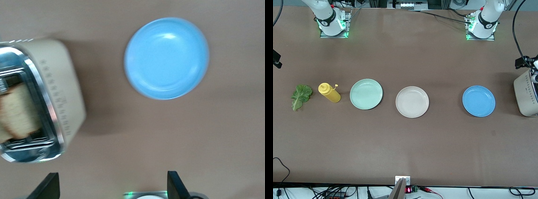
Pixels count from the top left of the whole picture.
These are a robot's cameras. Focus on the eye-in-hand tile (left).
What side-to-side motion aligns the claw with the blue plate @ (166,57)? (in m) 0.112 m right
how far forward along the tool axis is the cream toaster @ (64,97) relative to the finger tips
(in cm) 24.0 cm
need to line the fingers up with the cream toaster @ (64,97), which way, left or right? left
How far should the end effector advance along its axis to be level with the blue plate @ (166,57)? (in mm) 312 mm
